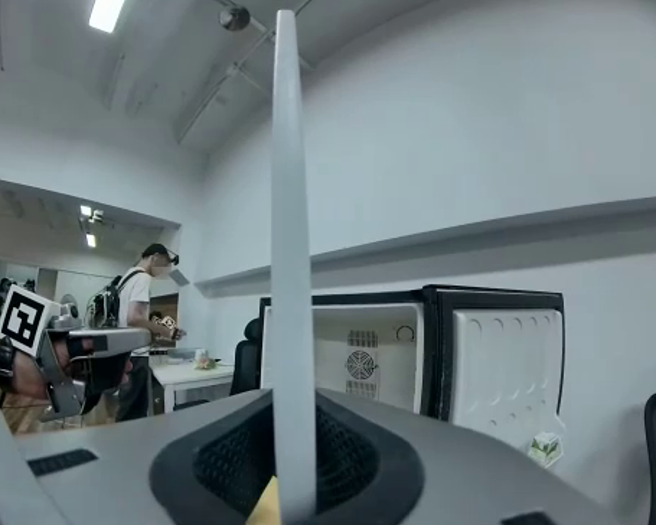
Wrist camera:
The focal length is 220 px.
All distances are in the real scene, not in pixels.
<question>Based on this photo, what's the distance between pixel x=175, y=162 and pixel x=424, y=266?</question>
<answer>Around 2.80 metres.</answer>
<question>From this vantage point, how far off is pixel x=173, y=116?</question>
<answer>Around 1.97 metres.</answer>
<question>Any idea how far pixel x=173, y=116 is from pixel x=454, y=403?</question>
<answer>Around 3.28 metres.</answer>
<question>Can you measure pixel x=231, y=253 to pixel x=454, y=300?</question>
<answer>Around 1.64 metres.</answer>
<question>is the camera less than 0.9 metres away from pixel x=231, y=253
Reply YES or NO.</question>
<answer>NO.</answer>
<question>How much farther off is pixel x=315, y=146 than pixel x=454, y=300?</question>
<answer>Around 1.00 metres.</answer>
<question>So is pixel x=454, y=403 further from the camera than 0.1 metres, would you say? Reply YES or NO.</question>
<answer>YES.</answer>
